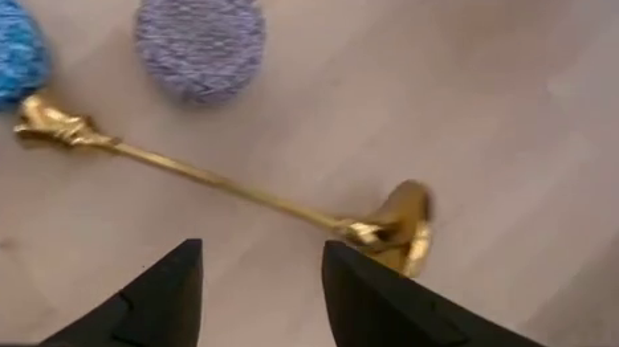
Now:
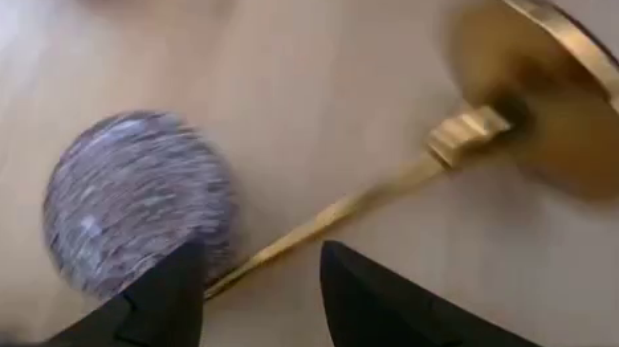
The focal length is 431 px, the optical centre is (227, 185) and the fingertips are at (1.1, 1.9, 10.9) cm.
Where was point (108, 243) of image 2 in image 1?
[176, 48]
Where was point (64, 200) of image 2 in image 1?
[156, 8]
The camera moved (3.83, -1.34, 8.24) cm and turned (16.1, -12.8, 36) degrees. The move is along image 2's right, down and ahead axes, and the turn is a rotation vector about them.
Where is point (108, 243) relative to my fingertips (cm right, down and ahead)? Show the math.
Same point in image 1: (176, 48)
Lens distortion: small
With the camera's turn undone = (176, 48) rotated by (-16.1, 12.8, -36) degrees = (236, 191)
Parallax in x = 236 - 108 = 128 px
Pixels from centre = 236 - 227 = 9 px
Depth = (focal length · move right - pixels from centre · move ahead) / parallax = (431 · 3.83 - 9 · 8.24) / 128 = (1650.73 - 74.16) / 128 = 1576.57 / 128 = 12.3 cm
Right of the camera = (x - centre x) · depth / focal length = (108 - 227) · 12.3 / 431 = -3.4 cm
Down from the camera = (y - centre y) · depth / focal length = (243 - 185) · 12.3 / 431 = 1.7 cm
Offset = (right, down, depth) - fingertips = (-3.4, 1.7, 12.3) - (1.1, 1.9, 10.9) = (-4.5, -0.2, 1.4) cm
Between the fingers? maybe
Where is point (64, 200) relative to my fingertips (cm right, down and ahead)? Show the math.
Same point in image 1: (156, 8)
Lens distortion: small
With the camera's turn undone = (156, 8) rotated by (-16.1, 12.8, -36) degrees = (202, 174)
Parallax in x = 202 - 64 = 138 px
Pixels from centre = 202 - 227 = -25 px
Depth = (focal length · move right - pixels from centre · move ahead) / parallax = (431 · 3.83 - (-25) · 8.24) / 138 = (1650.73 - (-206)) / 138 = 1856.73 / 138 = 13.5 cm
Right of the camera = (x - centre x) · depth / focal length = (64 - 227) · 13.5 / 431 = -5.1 cm
Down from the camera = (y - centre y) · depth / focal length = (200 - 185) · 13.5 / 431 = 0.5 cm
Offset = (right, down, depth) - fingertips = (-5.1, 0.5, 13.5) - (1.1, 1.9, 10.9) = (-6.2, -1.4, 2.6) cm
Between the fingers? no
